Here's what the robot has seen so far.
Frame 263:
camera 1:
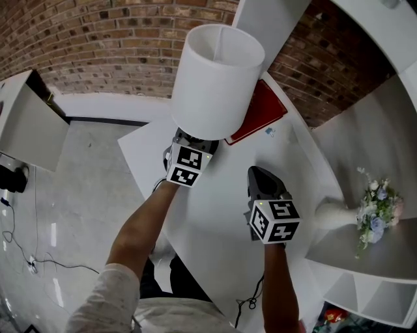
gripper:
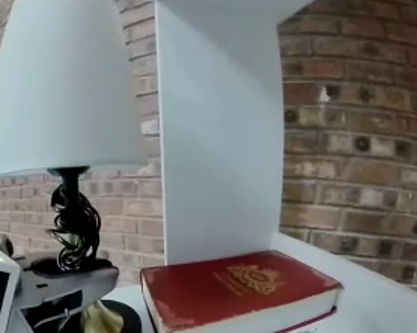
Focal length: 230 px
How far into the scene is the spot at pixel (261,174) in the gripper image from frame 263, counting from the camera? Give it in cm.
43.6 cm

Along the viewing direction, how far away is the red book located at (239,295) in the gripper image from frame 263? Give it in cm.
25.8 cm

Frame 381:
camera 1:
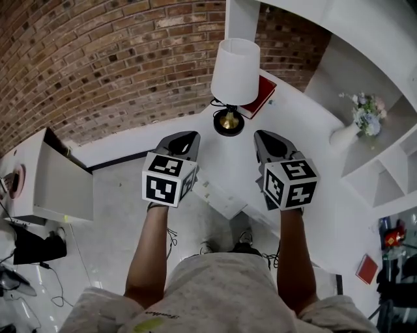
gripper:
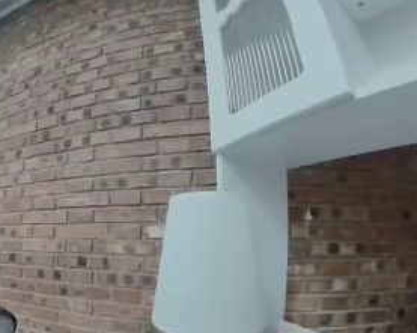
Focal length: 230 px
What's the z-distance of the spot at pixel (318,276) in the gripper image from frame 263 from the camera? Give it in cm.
31.4 cm

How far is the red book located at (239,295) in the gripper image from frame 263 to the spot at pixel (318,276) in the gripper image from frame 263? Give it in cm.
14.0 cm

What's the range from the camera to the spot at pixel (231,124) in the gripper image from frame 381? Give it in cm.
47.6 cm

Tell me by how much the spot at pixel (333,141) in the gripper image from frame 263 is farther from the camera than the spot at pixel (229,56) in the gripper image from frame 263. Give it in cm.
11.8 cm

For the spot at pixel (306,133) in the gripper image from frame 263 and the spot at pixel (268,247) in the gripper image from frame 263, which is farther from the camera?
The spot at pixel (306,133) in the gripper image from frame 263

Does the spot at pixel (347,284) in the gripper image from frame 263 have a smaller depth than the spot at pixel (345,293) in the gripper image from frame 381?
Yes

